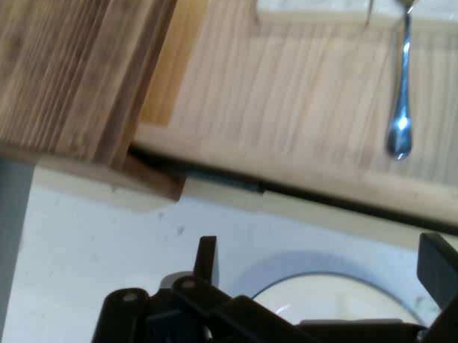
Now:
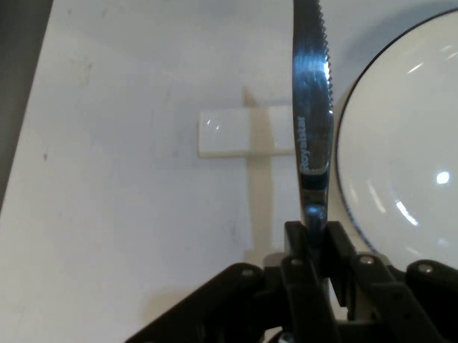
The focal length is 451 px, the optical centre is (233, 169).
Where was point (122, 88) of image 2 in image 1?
[64, 336]
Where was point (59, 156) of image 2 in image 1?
out of view
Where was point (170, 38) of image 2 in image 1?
[98, 291]
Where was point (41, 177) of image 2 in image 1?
out of view
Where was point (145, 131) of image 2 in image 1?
out of view
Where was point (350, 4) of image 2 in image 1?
[227, 257]
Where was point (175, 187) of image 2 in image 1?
out of view
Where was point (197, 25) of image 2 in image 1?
[118, 279]
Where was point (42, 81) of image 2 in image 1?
[8, 332]
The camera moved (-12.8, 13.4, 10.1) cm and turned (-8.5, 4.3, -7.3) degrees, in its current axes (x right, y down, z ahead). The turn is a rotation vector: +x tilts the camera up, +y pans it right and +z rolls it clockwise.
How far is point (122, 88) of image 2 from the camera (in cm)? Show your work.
In image 1: (64, 336)
Lens distortion: small
Corrected for the turn = (64, 336) rotated by (8.5, -4.3, 7.3) degrees = (16, 243)
Parallax in y = 243 - 88 = 155 px
Pixels from centre = 243 - 169 = 74 px
Depth = (focal length × move down - pixels from centre × move ahead) / parallax = (451 × 13.4 - 74 × 10.1) / 155 = (6043.4 - 747.4) / 155 = 5296 / 155 = 34.2 cm
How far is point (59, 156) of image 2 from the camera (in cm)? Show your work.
In image 1: out of view, so can't triangulate
Estimated depth ≈ 34.8 cm
